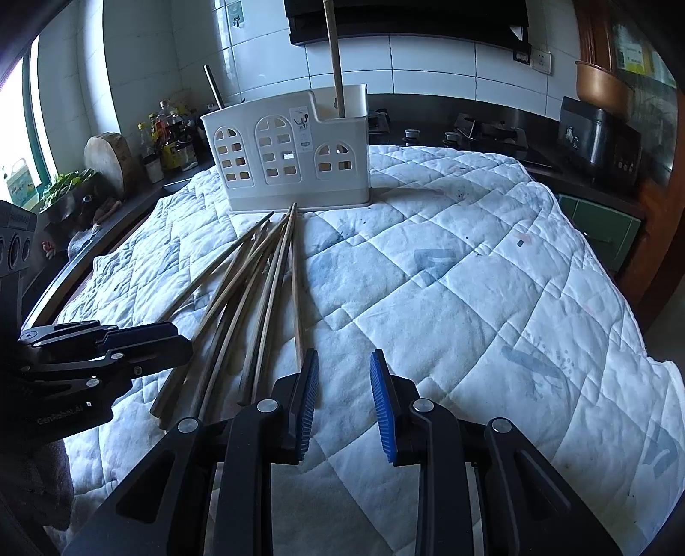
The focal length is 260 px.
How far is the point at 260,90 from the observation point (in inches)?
33.09

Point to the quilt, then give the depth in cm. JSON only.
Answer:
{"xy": [471, 300], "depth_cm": 17.9}

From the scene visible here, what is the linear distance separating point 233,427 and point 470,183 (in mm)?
392

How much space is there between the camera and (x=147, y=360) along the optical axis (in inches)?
4.35

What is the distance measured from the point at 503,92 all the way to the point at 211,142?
106.0 cm

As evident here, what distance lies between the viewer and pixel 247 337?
0.17m

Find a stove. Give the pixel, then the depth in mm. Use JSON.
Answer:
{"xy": [471, 128], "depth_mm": 580}

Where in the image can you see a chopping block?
(107,154)

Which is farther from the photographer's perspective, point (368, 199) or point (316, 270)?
point (368, 199)

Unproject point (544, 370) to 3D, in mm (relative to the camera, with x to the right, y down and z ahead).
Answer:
(132, 51, 128)

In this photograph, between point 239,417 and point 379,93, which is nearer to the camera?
point 239,417

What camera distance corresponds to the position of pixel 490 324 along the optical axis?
0.16 metres

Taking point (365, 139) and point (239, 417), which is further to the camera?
point (365, 139)

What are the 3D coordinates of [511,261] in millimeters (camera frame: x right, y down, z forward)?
(156, -27, 204)

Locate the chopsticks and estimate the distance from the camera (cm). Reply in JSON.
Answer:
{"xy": [266, 282], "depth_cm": 20.5}

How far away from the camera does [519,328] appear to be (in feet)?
0.51

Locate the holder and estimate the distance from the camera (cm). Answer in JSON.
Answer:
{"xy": [291, 150], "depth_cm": 25.0}

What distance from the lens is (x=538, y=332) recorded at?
14.8cm

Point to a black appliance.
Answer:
(600, 137)

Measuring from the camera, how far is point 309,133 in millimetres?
235

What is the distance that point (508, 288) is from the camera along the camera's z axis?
7.12 inches

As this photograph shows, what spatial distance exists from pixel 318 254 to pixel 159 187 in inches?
29.97

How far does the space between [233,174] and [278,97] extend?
117 mm
